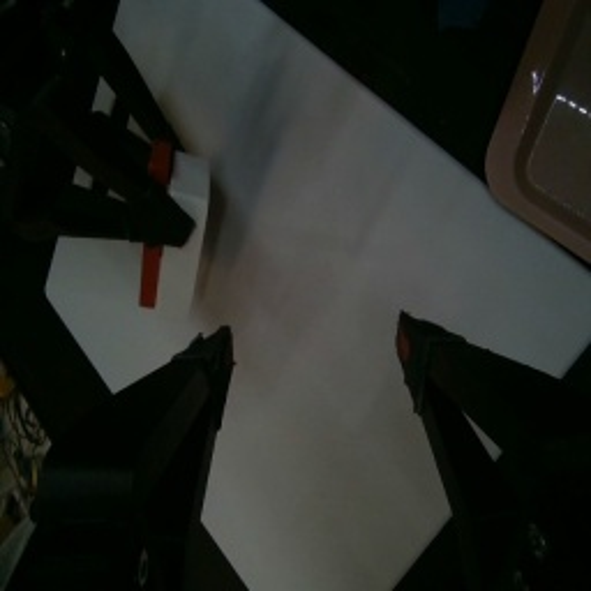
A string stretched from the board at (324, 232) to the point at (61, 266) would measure 10.6 inches.
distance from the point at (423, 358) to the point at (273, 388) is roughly 5.5 inches
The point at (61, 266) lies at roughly 13.5 inches from the camera.
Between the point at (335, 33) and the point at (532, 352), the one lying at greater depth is the point at (335, 33).
